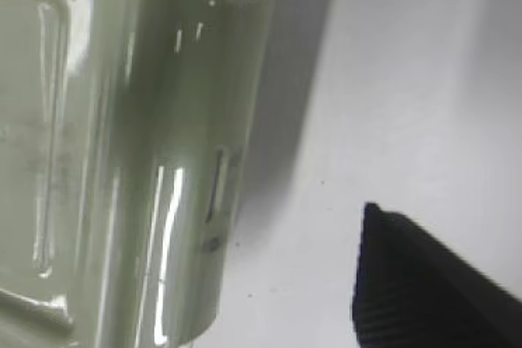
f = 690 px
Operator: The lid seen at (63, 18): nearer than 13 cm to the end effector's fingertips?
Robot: Yep
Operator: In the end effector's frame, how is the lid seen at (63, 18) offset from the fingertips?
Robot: Left 2.3 cm / up 3.1 cm / forward 4.9 cm
